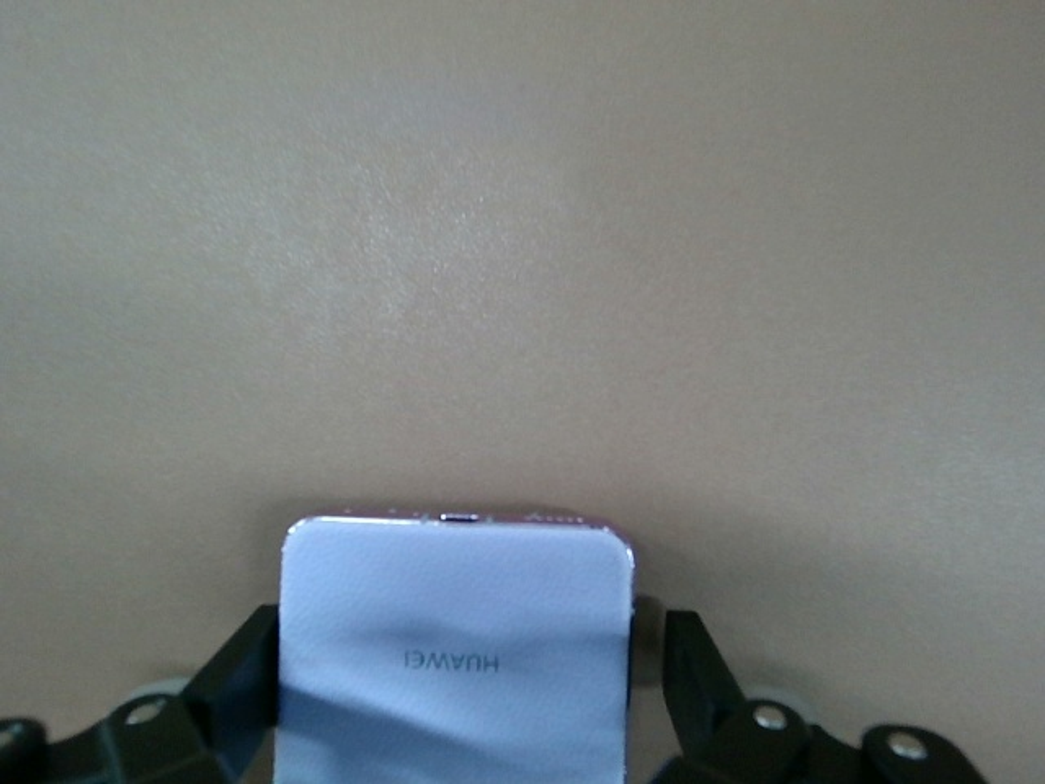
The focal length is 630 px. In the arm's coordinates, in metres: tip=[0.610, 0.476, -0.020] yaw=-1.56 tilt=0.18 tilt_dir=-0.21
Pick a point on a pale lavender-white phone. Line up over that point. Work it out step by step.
Pale lavender-white phone: at (456, 645)
Going straight down, the gripper lands at: (485, 624)
Gap right in the picture ~ -0.005 m
Gap up in the picture ~ 0.006 m, ignoring height (the point only appears below the landing spot because of the viewpoint)
Picture right, in the arm's axes = (cos(yaw), sin(yaw)) = (cos(-1.56), sin(-1.56)) = (0.011, -1.000)
Picture up, in the arm's axes = (-sin(yaw), cos(yaw)) = (1.000, 0.011)
Move = gap right * picture right + gap up * picture up = -0.005 * (0.011, -1.000) + 0.006 * (1.000, 0.011) = (0.006, 0.005) m
New position = tip + move = (0.610, 0.476) + (0.006, 0.005) = (0.616, 0.481) m
Distance to move = sqrt(0.006**2 + 0.005**2) = 0.008 m
Lined up before moving (within 0.02 m)? 0.008 < 0.02, so yes
